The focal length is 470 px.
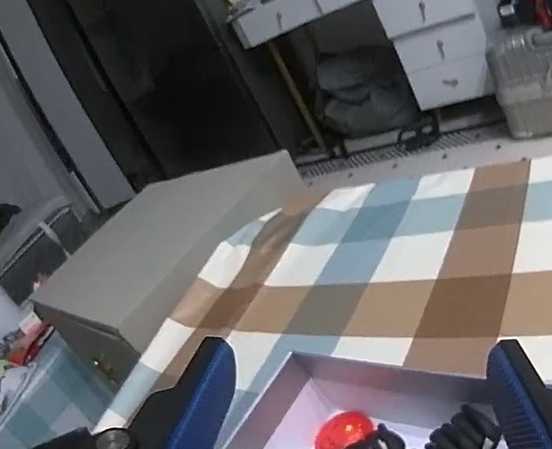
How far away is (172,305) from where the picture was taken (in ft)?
1.721

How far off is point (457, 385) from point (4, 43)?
349.2 centimetres

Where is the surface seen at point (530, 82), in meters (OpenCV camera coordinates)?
(0.707, -0.412, 1.150)

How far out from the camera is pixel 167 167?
263.4 cm

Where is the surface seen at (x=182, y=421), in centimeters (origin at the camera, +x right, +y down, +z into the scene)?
(-1.9, 3.8, 8.5)

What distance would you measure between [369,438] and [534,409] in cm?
15.6

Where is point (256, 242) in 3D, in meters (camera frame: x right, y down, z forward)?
(-0.023, 0.021, 0.561)

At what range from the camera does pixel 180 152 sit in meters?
2.492

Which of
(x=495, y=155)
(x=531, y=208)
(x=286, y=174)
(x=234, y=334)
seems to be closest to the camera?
(x=531, y=208)

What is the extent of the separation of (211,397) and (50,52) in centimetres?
305.9

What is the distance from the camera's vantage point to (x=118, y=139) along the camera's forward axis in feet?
9.022

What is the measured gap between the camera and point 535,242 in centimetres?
32.5

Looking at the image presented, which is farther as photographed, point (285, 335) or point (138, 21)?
point (138, 21)

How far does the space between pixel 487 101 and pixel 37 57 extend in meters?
2.673

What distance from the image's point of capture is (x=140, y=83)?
2327 millimetres

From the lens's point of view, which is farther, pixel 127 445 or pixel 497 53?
pixel 497 53

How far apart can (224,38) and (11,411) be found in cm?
162.6

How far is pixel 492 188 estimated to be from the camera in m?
0.417

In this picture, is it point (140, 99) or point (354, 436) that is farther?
point (140, 99)

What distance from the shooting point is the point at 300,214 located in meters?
0.567

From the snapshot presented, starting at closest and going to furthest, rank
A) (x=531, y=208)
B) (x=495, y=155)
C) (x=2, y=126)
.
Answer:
(x=531, y=208), (x=495, y=155), (x=2, y=126)

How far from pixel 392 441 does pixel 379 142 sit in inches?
68.31

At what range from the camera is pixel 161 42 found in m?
2.037
